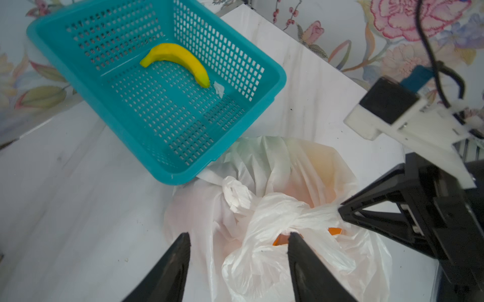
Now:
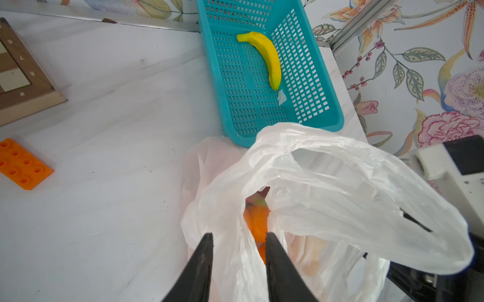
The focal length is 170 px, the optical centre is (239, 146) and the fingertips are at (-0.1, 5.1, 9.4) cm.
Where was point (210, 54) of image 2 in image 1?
[105, 120]
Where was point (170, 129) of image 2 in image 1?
[123, 205]
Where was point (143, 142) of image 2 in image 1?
[103, 237]
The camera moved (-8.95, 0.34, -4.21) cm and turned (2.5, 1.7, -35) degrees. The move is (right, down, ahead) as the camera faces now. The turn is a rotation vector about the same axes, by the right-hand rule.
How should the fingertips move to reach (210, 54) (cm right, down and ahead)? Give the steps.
In image 1: (105, 120)
Lens distortion: small
With the camera's turn undone = (105, 120) rotated by (-2.5, -1.7, 35) degrees = (137, 53)
Parallax in x = 137 - 210 = -73 px
Pixels from centre = 137 - 239 = -102 px
Depth = (focal length * move right - pixels from centre * move ahead) / parallax = (170 * (-8.95) - (-102) * (-4.21)) / (-73) = (-1521.5 - 429.42) / (-73) = -1950.92 / (-73) = 26.7 cm
Right of the camera ≈ -4.7 cm
Down from the camera ≈ -13.5 cm
From the fingertips = (right, down, depth) - fingertips = (-4.7, -13.5, 26.7) - (-0.1, 5.1, 9.4) = (-4.6, -18.6, 17.3) cm
Between the fingers? no
